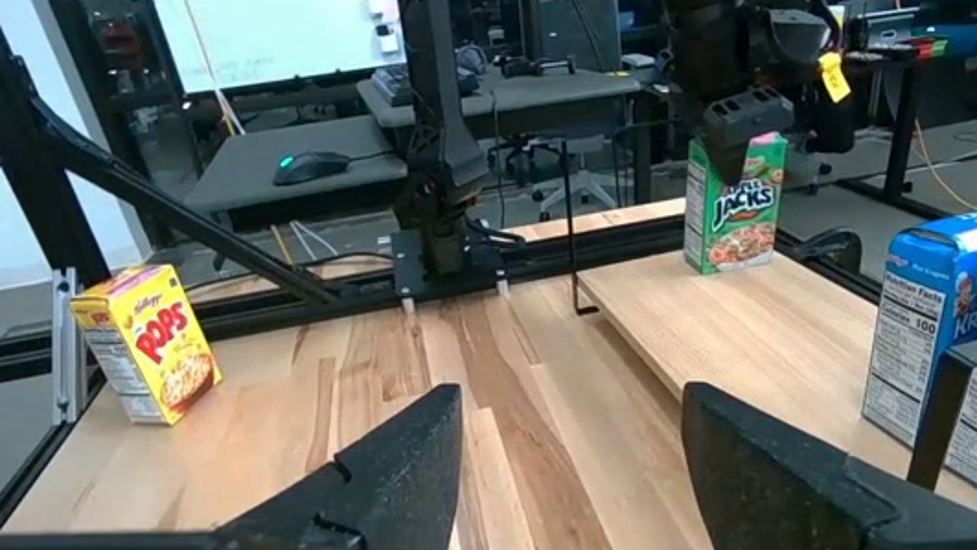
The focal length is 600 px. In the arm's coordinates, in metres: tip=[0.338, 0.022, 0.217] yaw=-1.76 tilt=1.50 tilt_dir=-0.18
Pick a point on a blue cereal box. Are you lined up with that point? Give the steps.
Blue cereal box: at (950, 256)
Where the gripper would land, going straight down: below the picture
Offset right in the picture ≈ 0.192 m
Offset up in the picture ≈ 0.180 m
Picture right, in the arm's axes = (cos(yaw), sin(yaw)) = (cos(-1.76), sin(-1.76)) = (-0.188, -0.982)
Picture up, in the arm's axes = (-sin(yaw), cos(yaw)) = (0.982, -0.188)
Move = offset right × picture right + offset up × picture up = 0.192 × (-0.188, -0.982) + 0.180 × (0.982, -0.188) = (0.141, -0.222) m
Goal = tip + move = (0.338, 0.022) + (0.141, -0.222) = (0.479, -0.200) m
Length of the move = √(0.141² + (-0.222)²) = 0.263 m
Lined up (within 0.02 m)? 0.263 ≥ 0.02, so no
